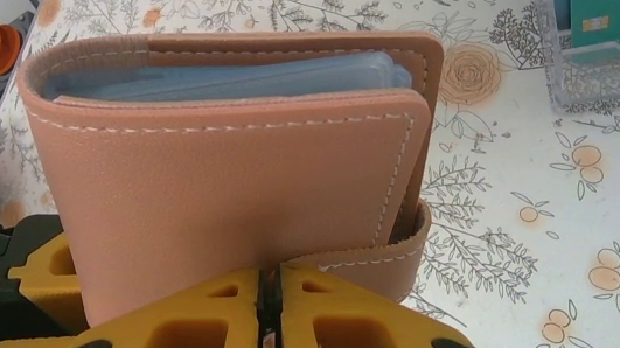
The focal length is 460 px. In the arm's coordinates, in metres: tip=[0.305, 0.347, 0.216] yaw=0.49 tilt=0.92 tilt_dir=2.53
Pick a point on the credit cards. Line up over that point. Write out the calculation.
Credit cards: at (607, 9)
Where the gripper would land: (451, 280)
Gap right in the picture ≈ 0.094 m
Gap up in the picture ≈ 0.123 m
Picture right, in the arm's axes = (cos(yaw), sin(yaw)) = (cos(0.49), sin(0.49)) = (0.882, 0.471)
Picture up, in the arm's axes = (-sin(yaw), cos(yaw)) = (-0.471, 0.882)
Move = gap right × picture right + gap up × picture up = 0.094 × (0.882, 0.471) + 0.123 × (-0.471, 0.882) = (0.025, 0.153) m
Target = tip + move = (0.305, 0.347) + (0.025, 0.153) = (0.330, 0.500) m
Distance to move = √(0.025² + 0.153²) = 0.155 m
Lined up before moving (within 0.02 m)? 0.155 ≥ 0.02, so no
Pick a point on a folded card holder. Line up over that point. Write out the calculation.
Folded card holder: at (231, 169)
Where the gripper would land: (451, 280)
Gap right in the picture ≈ 0.008 m (measured in the arm's xy plane; from this camera angle, the point appears left of the landing spot)
Gap up in the picture ≈ 0.019 m
Picture right, in the arm's axes = (cos(yaw), sin(yaw)) = (cos(0.49), sin(0.49)) = (0.882, 0.471)
Picture up, in the arm's axes = (-sin(yaw), cos(yaw)) = (-0.471, 0.882)
Move = gap right × picture right + gap up × picture up = 0.008 × (0.882, 0.471) + 0.019 × (-0.471, 0.882) = (-0.002, 0.021) m
Target = tip + move = (0.305, 0.347) + (-0.002, 0.021) = (0.303, 0.368) m
Distance to move = √((-0.002)² + 0.021²) = 0.021 m
Lined up before moving (within 0.02 m)? 0.021 ≥ 0.02, so no
